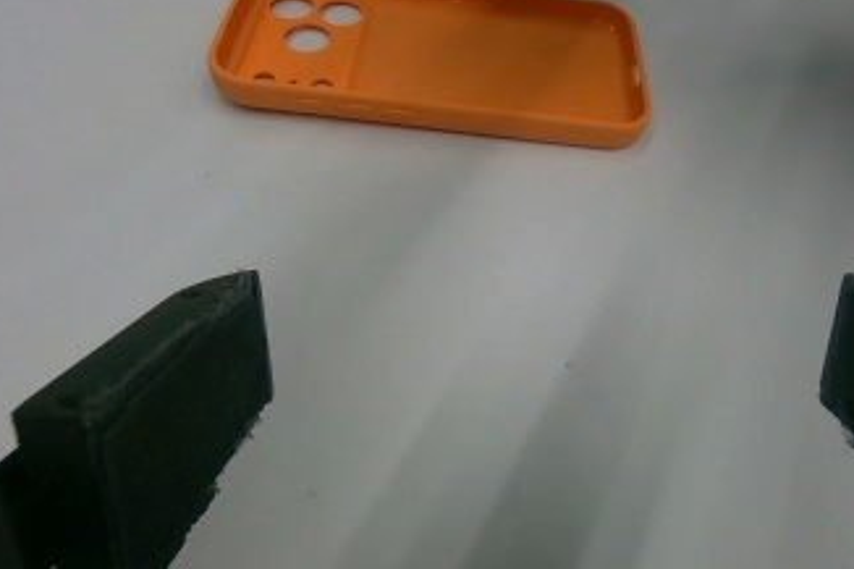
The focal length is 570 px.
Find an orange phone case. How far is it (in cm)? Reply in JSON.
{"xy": [464, 51], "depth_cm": 22.1}
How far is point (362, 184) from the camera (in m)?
0.182
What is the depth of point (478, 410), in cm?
14.8
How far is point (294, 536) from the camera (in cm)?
12.8
